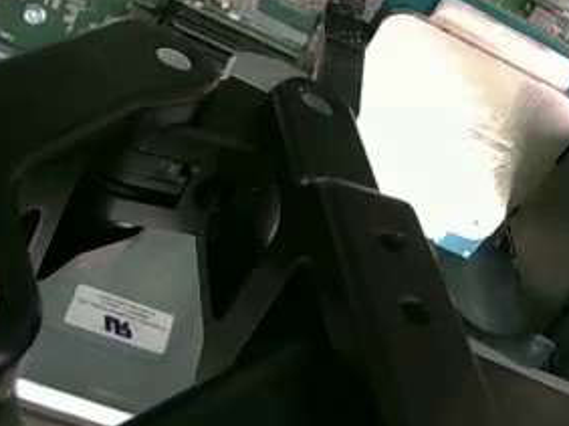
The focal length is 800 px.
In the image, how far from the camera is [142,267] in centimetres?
26.8

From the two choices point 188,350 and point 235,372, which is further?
point 188,350

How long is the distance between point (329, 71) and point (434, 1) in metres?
0.025

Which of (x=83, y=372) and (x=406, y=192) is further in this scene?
(x=83, y=372)

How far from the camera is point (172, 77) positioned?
10.2 centimetres

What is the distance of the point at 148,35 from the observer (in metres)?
0.108

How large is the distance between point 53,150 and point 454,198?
9.2 centimetres

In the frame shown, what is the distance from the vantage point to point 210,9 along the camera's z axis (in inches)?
11.92

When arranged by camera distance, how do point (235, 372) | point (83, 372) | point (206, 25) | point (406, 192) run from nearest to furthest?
point (235, 372)
point (406, 192)
point (83, 372)
point (206, 25)

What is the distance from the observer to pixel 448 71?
13.7 cm

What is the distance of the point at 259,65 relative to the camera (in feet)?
0.410

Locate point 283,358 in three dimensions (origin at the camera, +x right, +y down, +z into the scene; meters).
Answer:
(0.000, 0.014, 0.077)

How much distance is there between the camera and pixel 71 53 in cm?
9.8

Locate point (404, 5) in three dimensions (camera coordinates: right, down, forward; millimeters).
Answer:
(20, -35, 132)

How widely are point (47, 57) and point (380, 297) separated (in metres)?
0.048

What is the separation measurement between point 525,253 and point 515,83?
0.107ft

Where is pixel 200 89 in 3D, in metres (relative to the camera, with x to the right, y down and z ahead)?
(-0.010, -0.016, 0.104)

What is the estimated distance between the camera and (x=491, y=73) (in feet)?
0.447

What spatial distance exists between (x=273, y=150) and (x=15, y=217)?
0.038 metres

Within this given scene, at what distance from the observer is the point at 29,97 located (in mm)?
88

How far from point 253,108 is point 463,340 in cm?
5.1

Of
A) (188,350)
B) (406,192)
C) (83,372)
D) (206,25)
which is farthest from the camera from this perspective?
(206,25)

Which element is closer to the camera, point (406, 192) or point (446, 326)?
point (446, 326)
